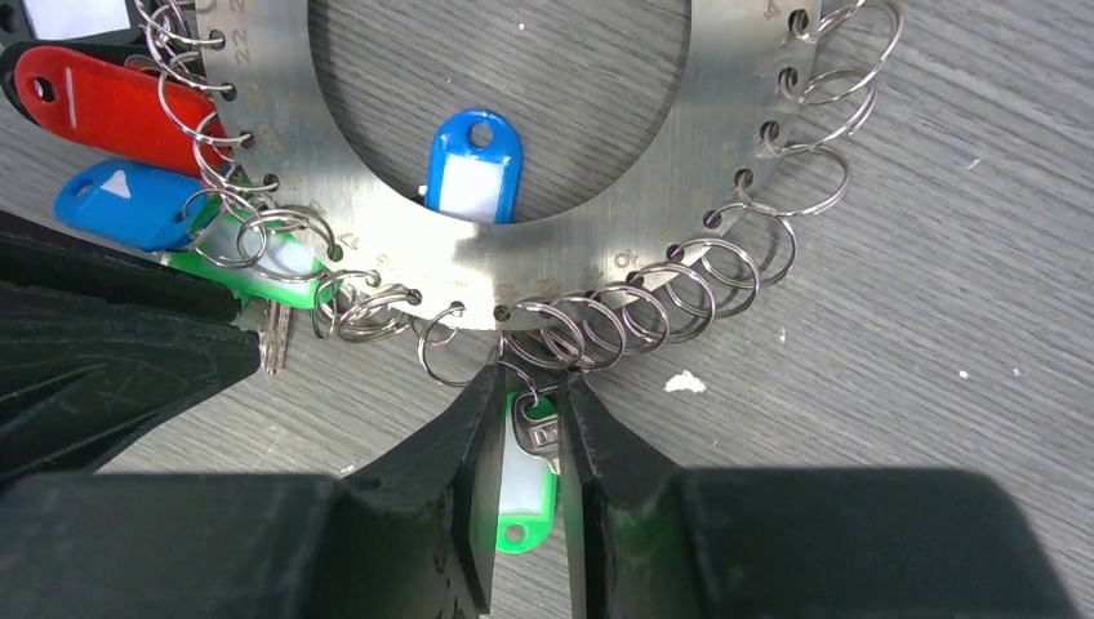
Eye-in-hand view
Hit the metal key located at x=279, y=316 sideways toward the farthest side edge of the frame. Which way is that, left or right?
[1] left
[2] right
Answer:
2
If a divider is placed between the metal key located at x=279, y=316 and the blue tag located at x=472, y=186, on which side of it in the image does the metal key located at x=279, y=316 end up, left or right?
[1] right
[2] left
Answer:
2
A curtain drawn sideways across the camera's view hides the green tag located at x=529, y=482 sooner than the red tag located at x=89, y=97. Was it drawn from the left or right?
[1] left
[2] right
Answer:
2
